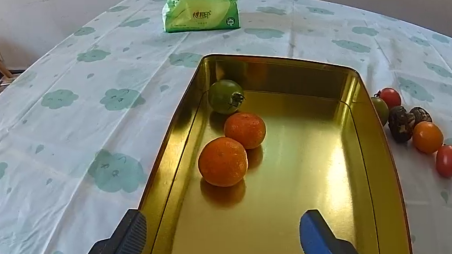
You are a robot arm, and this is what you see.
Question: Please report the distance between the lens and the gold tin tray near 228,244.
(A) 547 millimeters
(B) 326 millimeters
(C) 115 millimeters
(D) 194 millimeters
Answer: D

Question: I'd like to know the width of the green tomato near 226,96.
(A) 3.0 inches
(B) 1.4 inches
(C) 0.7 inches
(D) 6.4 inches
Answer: B

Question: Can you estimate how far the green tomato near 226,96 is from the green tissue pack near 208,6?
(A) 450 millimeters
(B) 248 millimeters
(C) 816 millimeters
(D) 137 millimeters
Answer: B

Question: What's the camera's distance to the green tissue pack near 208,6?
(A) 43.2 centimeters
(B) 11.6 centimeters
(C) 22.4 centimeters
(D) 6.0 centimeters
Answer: A

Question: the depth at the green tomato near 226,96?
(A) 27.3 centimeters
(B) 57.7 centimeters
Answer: A

